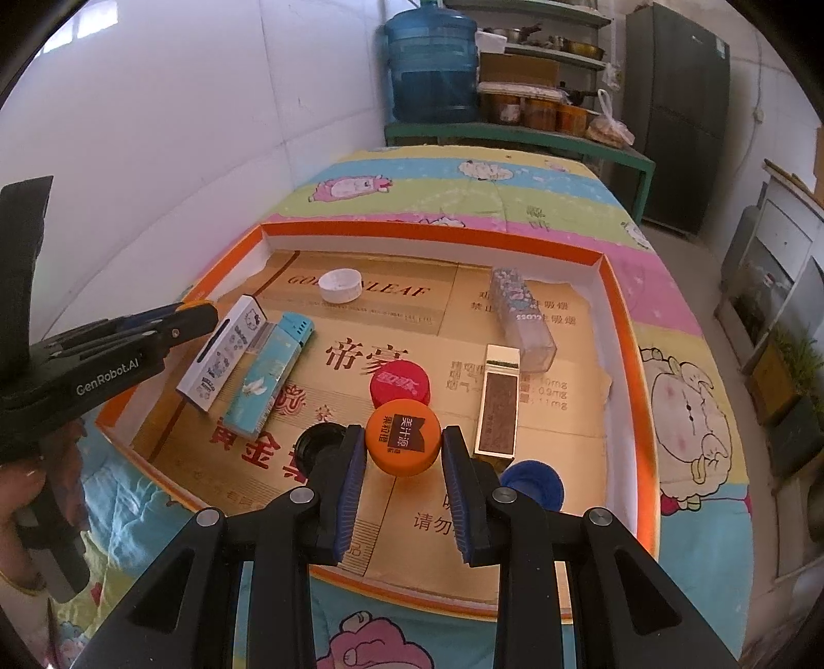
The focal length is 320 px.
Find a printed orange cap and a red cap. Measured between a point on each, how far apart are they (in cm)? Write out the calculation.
Printed orange cap: at (401, 430), depth ≈ 11.8 cm
Red cap: at (399, 380), depth ≈ 15.6 cm
Difference in the image plane ≈ 1.6 cm
Depth difference = 15.6 − 11.8 = 3.8 cm
Total distance = √(difference in the image plane² + depth difference²) = √(1.6² + 3.8²) = 4.1 cm
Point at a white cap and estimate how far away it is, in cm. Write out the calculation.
Pixel: (339, 286)
Edges: (320, 290), (361, 282)
Span in pixels = √((361 − 320)² + (290 − 282)²) = 42 px
Real span ≈ 2.9 cm
Distance = focal length × real span / span in pixels = 320 × 2.9 / 42 = 22.1 cm
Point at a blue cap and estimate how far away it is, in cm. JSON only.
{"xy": [536, 479], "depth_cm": 12.5}
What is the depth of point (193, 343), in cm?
20.4
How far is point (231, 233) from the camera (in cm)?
34.0
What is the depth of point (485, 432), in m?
0.131
